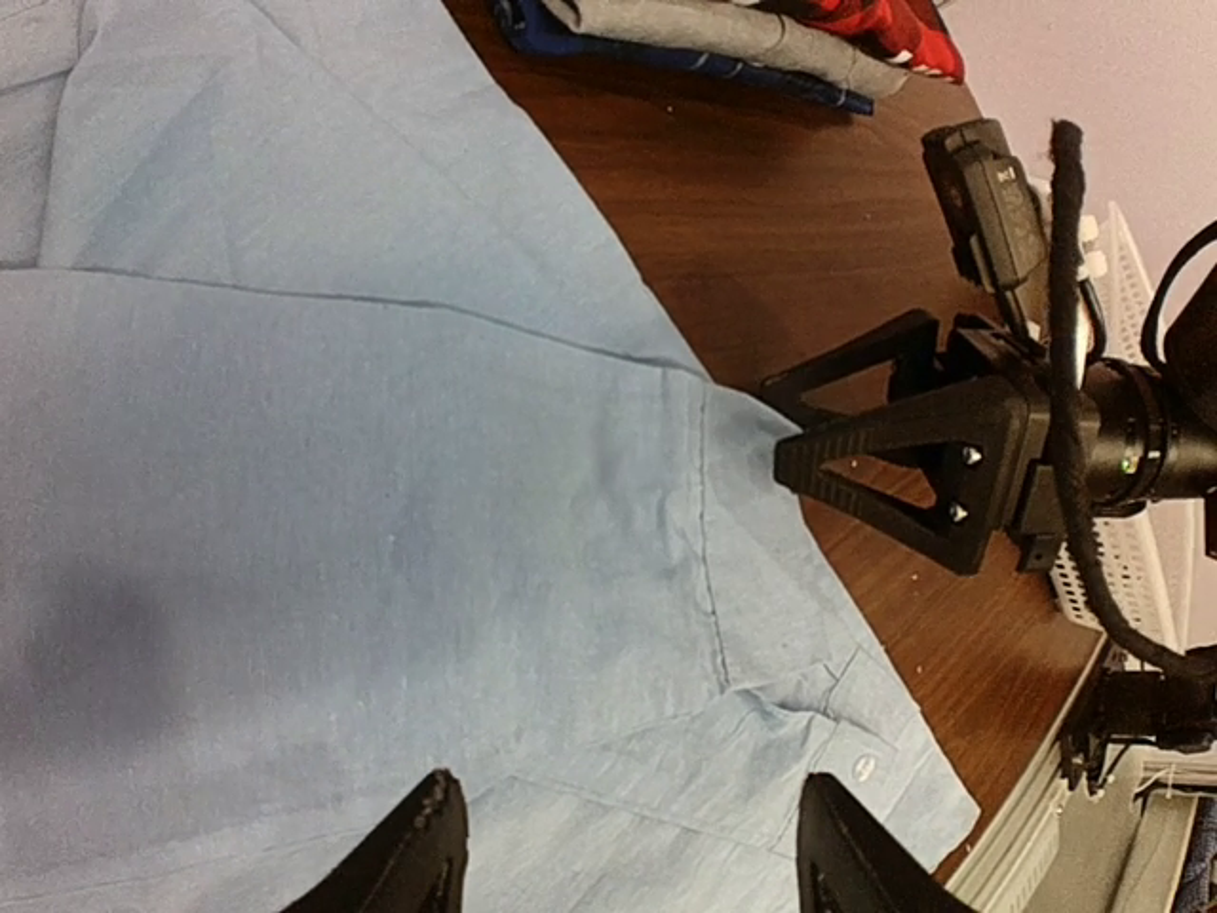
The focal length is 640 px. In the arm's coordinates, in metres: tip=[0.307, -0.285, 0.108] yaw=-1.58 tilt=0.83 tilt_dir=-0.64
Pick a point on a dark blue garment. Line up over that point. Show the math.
Dark blue garment: pixel (529, 27)
Spot straight below the gripper: (460, 722)
Offset right in the picture ~ 0.001 m
Offset up in the picture ~ 0.248 m
Picture right, in the arm's axes = (cos(yaw), sin(yaw)) = (cos(-1.58), sin(-1.58)) = (-0.009, -1.000)
Picture up, in the arm's axes = (-sin(yaw), cos(yaw)) = (1.000, -0.009)
Move = offset right * picture right + offset up * picture up = 0.001 * (-0.009, -1.000) + 0.248 * (1.000, -0.009) = (0.248, -0.003) m
New position = tip + move = (0.307, -0.285) + (0.248, -0.003) = (0.555, -0.288) m
Length of the move = sqrt(0.248**2 + (-0.003)**2) = 0.248 m
Lined up before moving (within 0.02 m)? 0.248 >= 0.02, so no
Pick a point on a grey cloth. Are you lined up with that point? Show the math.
Grey cloth: pixel (383, 493)
Spot straight below the gripper: (460, 722)
Offset right in the picture ~ -0.025 m
Offset up in the picture ~ 0.062 m
Picture right, in the arm's axes = (cos(yaw), sin(yaw)) = (cos(-1.58), sin(-1.58)) = (-0.009, -1.000)
Picture up, in the arm's axes = (-sin(yaw), cos(yaw)) = (1.000, -0.009)
Move = offset right * picture right + offset up * picture up = -0.025 * (-0.009, -1.000) + 0.062 * (1.000, -0.009) = (0.062, 0.024) m
New position = tip + move = (0.307, -0.285) + (0.062, 0.024) = (0.369, -0.261) m
Length of the move = sqrt(0.062**2 + 0.024**2) = 0.066 m
Lined up (within 0.02 m)? 0.066 >= 0.02, so no
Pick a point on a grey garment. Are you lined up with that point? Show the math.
Grey garment: pixel (712, 27)
Spot straight below the gripper: (460, 722)
Offset right in the picture ~ 0.067 m
Offset up in the picture ~ 0.257 m
Picture right, in the arm's axes = (cos(yaw), sin(yaw)) = (cos(-1.58), sin(-1.58)) = (-0.009, -1.000)
Picture up, in the arm's axes = (-sin(yaw), cos(yaw)) = (1.000, -0.009)
Move = offset right * picture right + offset up * picture up = 0.067 * (-0.009, -1.000) + 0.257 * (1.000, -0.009) = (0.256, -0.069) m
New position = tip + move = (0.307, -0.285) + (0.256, -0.069) = (0.563, -0.354) m
Length of the move = sqrt(0.256**2 + (-0.069)**2) = 0.265 m
Lined up (within 0.02 m)? 0.265 >= 0.02, so no
